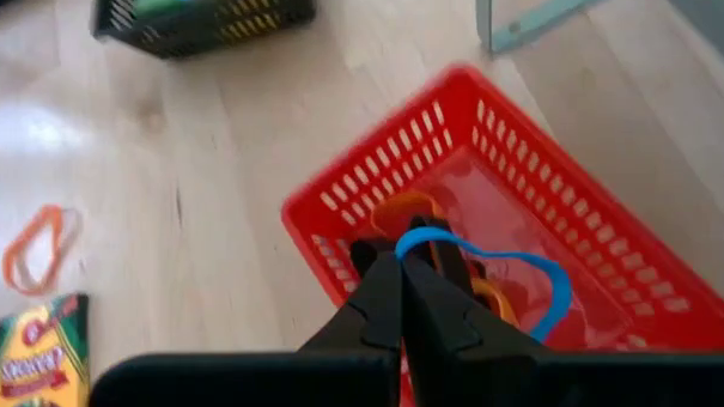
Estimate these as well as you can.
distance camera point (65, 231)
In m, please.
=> 0.295 m
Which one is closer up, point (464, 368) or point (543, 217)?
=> point (464, 368)
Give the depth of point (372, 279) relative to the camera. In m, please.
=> 0.086 m
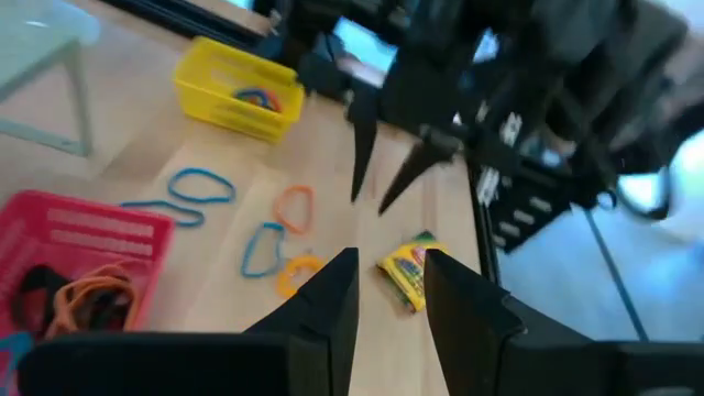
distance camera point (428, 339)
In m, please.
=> 0.393 m
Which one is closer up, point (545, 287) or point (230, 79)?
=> point (230, 79)
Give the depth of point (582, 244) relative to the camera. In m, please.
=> 2.276 m
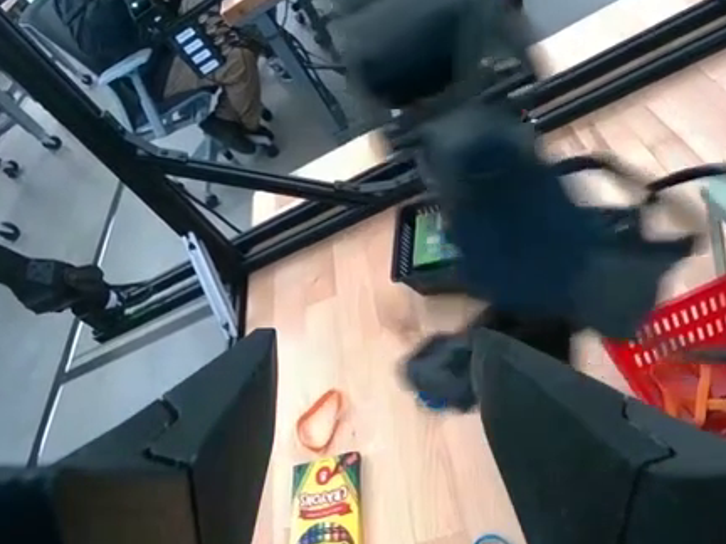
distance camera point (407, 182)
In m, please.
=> 0.702 m
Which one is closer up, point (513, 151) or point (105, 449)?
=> point (105, 449)
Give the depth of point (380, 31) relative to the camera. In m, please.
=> 0.251 m
